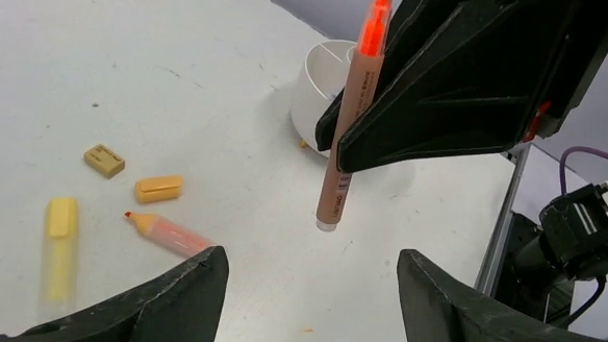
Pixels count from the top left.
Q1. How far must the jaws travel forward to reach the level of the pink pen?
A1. 0.146 m

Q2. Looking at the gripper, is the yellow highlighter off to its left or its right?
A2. Left

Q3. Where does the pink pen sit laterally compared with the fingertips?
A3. Left: 0.141 m

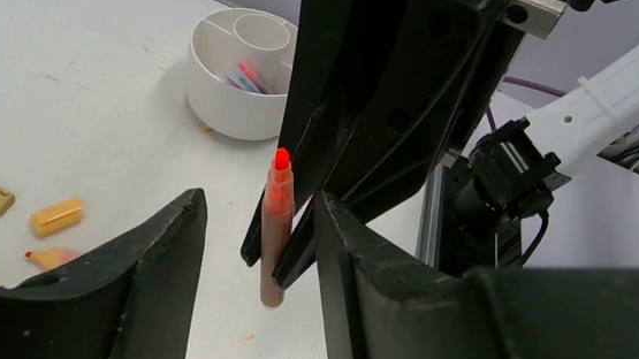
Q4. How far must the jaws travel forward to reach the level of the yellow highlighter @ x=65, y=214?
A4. 0.132 m

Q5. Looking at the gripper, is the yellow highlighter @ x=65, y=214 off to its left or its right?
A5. Left

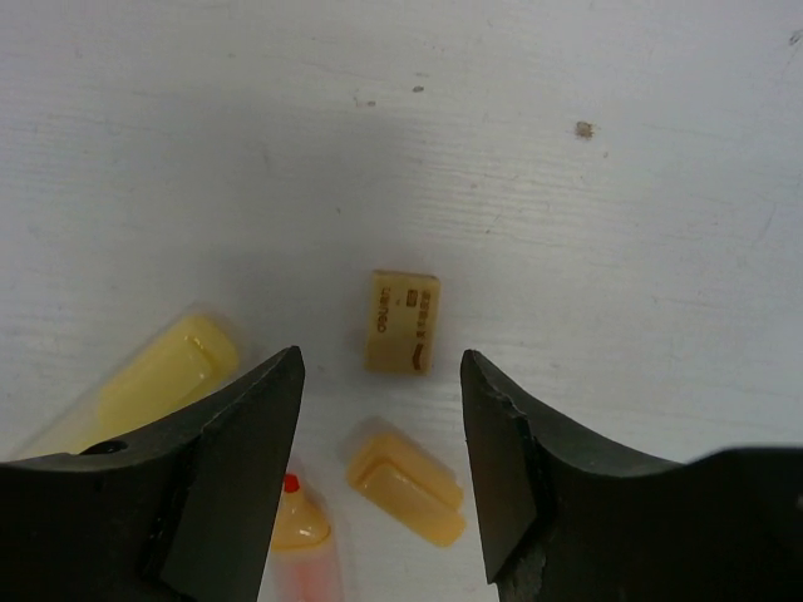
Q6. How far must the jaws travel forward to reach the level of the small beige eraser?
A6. 0.015 m

